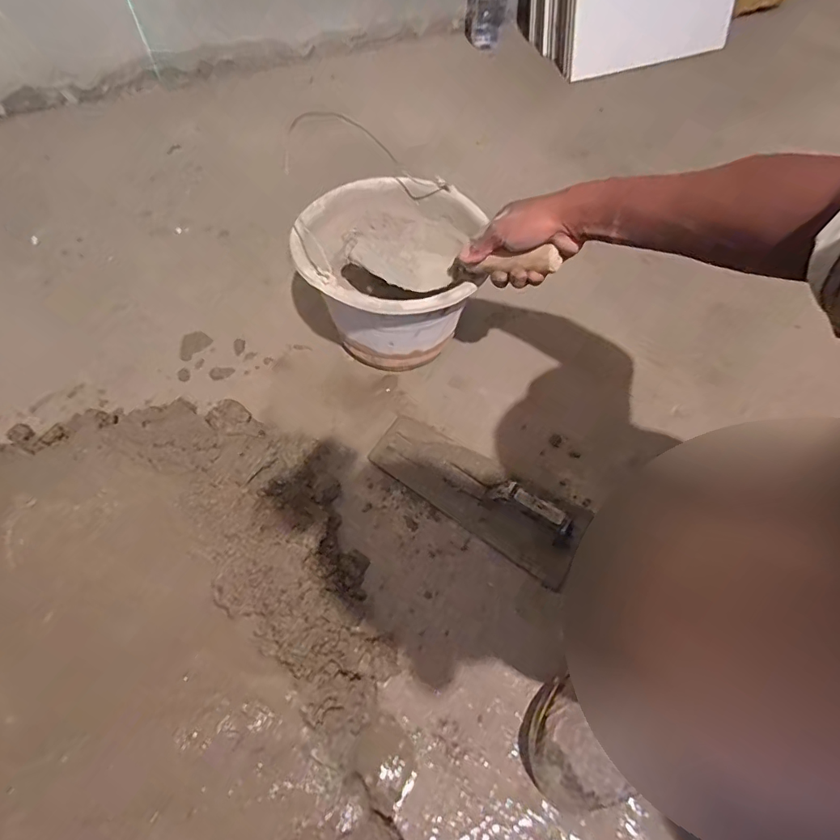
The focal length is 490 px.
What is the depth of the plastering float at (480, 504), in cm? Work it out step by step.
Edge pixels: (373, 448), (574, 554)
Real size ≈ 30.4 cm
Apparent size = sqrt((574 - 373)^2 + (554 - 448)^2) = 227 px
Distance from the camera = focal length * real size / apparent size = 490 * 30.4 / 227 = 65.6 cm
